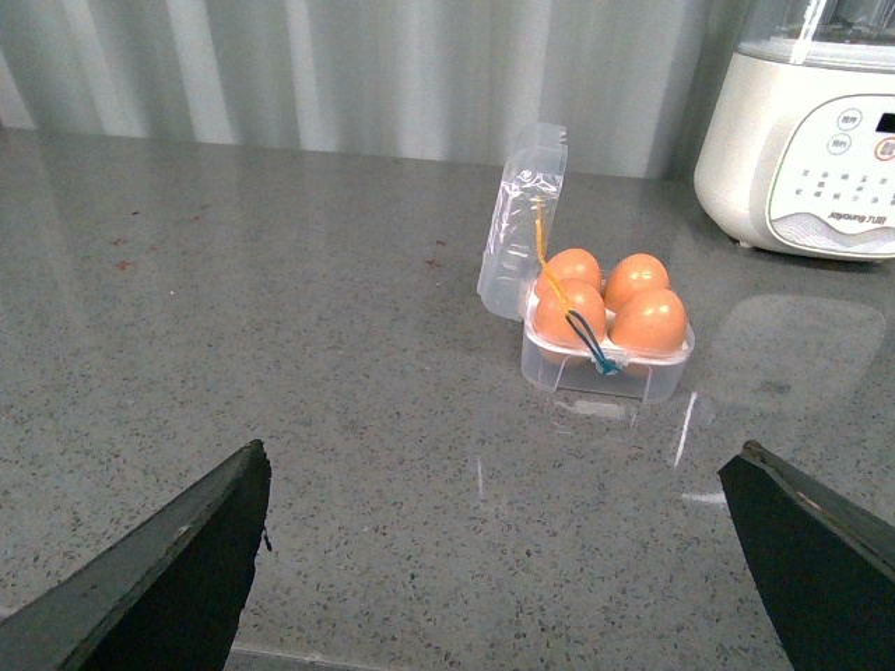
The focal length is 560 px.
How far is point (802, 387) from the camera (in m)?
0.355
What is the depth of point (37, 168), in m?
0.659
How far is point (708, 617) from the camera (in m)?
0.219
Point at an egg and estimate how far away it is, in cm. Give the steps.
Pixel: (650, 322)
Edge pixels: (614, 321), (687, 321)
Apparent size = 687 - 614 = 73 px
Actual size ~ 4.0 cm
Distance from the camera = focal length * actual size / apparent size = 560 * 4.0 / 73 = 30.7 cm
